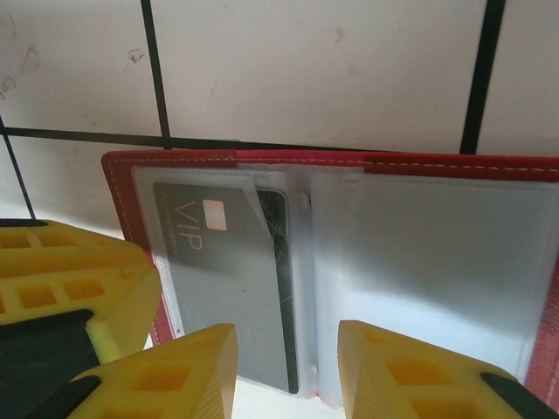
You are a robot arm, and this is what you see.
Is the point at column 211, row 311 less than 230mm out from the lens?
yes
Camera-to-point at column 18, row 402 range? [millimetres]
82mm
Please tell me the depth of the point at column 249, row 146 as seen from the camera. [millimetres]
115mm
How far away does the point at column 314, row 234 sit from the point where this was shot? [millimetres]
110mm
is the point at column 251, row 187 closer than 60mm to the camera
no
